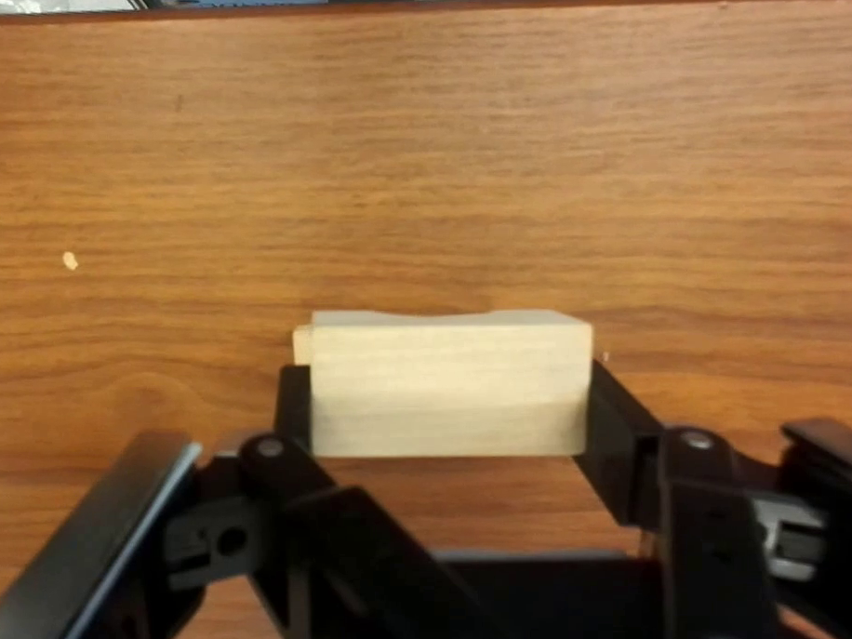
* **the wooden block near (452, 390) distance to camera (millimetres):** 152
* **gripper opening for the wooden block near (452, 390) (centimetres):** 3
